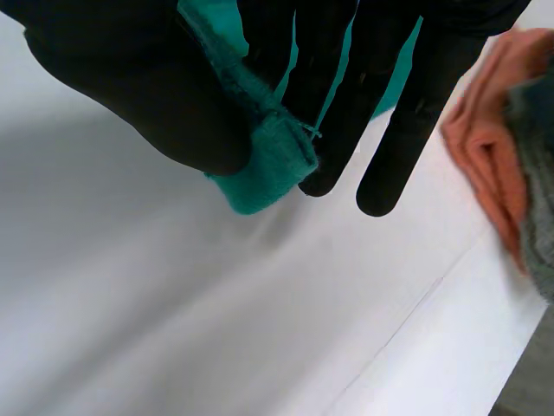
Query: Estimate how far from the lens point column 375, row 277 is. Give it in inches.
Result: 9.9
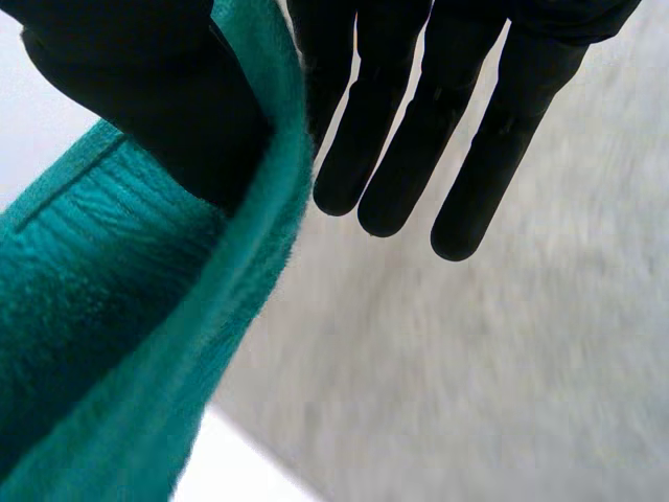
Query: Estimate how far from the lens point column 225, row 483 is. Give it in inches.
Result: 24.7
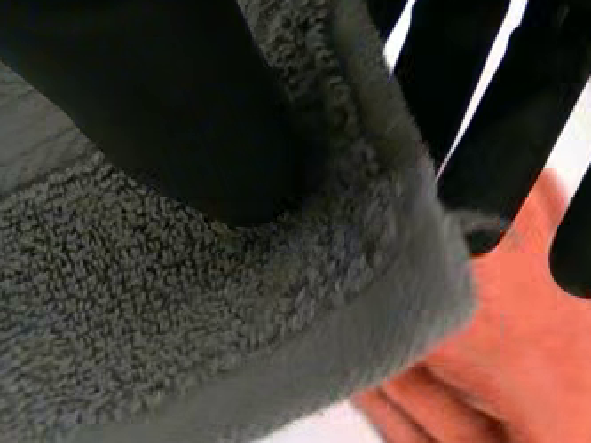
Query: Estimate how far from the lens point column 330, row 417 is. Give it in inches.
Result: 13.6
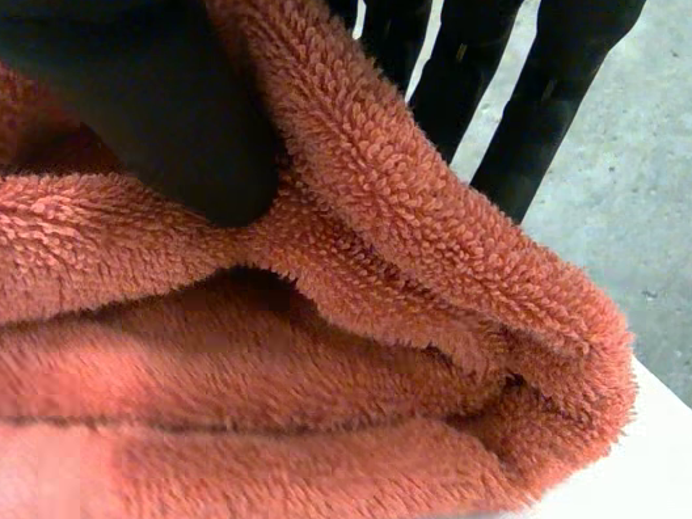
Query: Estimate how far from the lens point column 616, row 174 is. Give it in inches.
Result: 21.9
